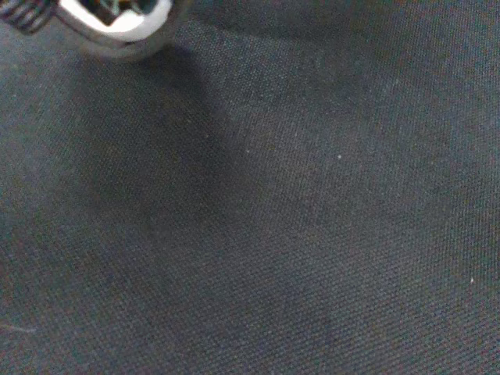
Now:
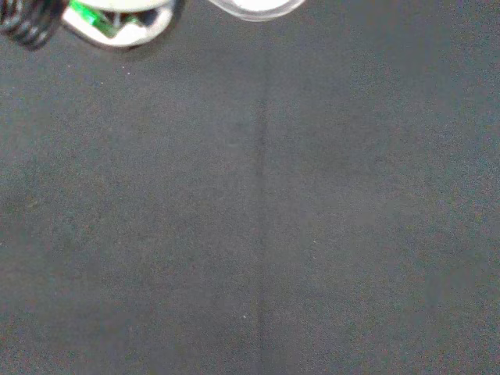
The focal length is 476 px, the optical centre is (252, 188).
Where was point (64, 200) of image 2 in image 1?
[441, 80]
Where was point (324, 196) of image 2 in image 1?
out of view
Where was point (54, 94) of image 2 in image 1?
out of view
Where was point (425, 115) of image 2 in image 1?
out of view
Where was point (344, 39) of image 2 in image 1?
out of view
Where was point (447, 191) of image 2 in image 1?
out of view
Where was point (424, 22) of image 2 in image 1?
out of view
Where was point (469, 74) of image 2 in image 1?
out of view
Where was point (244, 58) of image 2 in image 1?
out of view
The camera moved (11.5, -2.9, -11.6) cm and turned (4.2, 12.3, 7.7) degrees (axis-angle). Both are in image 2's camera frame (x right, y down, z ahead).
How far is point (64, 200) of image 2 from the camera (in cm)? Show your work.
In image 1: (441, 80)
Lens distortion: small
Corrected for the turn = (441, 80) rotated by (-4.2, -12.3, -7.7) degrees = (316, 105)
Disparity in x = 316 − 64 = 252 px
Pixels from centre = 316 − 252 = 64 px
Depth = (focal length × move right − pixels from centre × move ahead) / disparity = (476 × 11.5 − 64 × (-11.6)) / 252 = (5474 − (-742.4)) / 252 = 6216.4 / 252 = 24.7 cm
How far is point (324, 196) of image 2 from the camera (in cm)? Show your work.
In image 1: out of view, so can't triangulate
Depth by eye ≈ 27.9 cm
